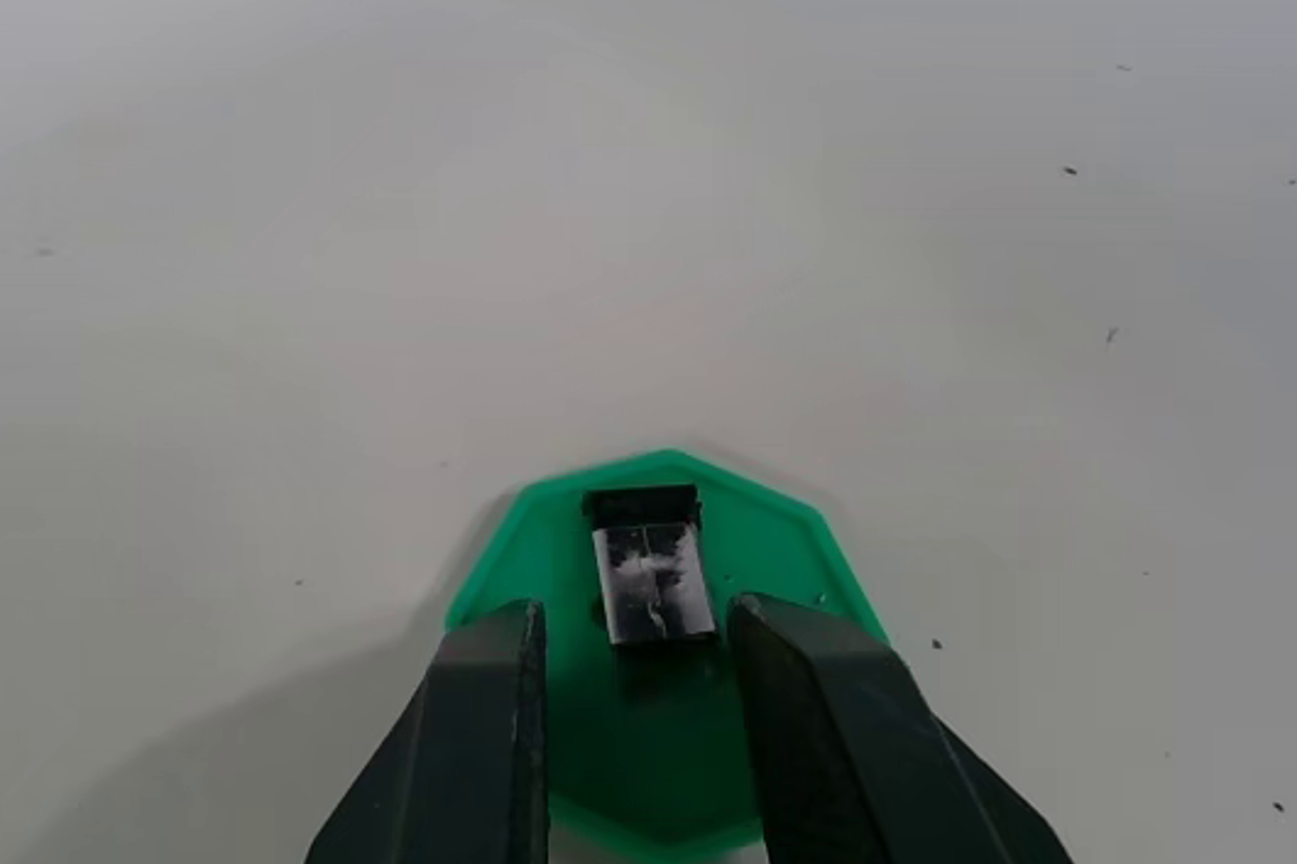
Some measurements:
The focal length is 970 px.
Looking at the receiver, how wide is it, in cm? 1.2
How far does the camera sit from the green disc, in cm? 9.9
Any idea how far the green disc is from the receiver, in cm? 2.2
